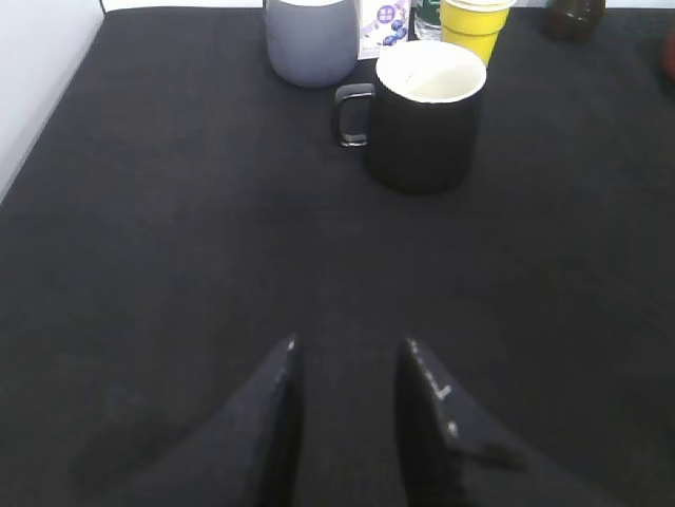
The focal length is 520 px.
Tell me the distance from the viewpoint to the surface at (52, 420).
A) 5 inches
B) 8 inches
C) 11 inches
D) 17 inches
C
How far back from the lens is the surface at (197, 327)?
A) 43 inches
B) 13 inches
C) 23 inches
B
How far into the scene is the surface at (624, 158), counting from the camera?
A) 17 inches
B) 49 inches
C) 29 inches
A
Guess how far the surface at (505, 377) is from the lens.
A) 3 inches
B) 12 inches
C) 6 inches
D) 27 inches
B
